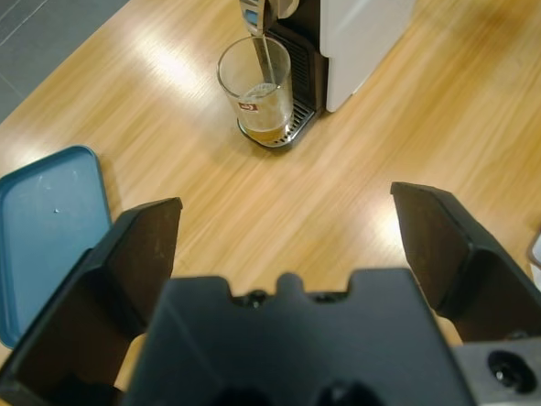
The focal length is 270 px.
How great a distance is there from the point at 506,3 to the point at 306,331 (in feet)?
1.884

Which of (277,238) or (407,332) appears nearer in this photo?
(407,332)

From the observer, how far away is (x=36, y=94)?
0.456 meters

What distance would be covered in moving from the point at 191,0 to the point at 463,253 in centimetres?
55.7

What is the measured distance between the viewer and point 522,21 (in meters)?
0.370

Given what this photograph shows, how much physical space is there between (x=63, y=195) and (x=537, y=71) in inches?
26.02

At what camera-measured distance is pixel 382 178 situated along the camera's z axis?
0.330 meters

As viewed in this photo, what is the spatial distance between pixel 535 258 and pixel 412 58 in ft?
0.962

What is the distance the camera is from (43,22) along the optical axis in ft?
5.634

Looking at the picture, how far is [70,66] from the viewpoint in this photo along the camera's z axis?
46.3cm

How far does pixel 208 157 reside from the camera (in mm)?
374

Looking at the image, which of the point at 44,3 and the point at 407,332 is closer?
the point at 407,332

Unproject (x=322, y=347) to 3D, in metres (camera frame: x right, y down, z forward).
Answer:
(0.009, 0.024, 0.044)

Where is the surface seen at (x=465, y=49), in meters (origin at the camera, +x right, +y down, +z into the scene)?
(0.268, -0.211, 0.368)

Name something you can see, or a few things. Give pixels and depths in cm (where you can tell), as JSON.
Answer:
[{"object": "spout", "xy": [259, 8], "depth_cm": 22.4}, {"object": "glass", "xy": [257, 91]}]

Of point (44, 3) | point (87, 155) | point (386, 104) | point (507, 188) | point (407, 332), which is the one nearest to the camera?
point (407, 332)

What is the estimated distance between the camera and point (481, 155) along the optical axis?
1.051 feet

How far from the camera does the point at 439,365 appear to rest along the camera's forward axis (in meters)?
0.040
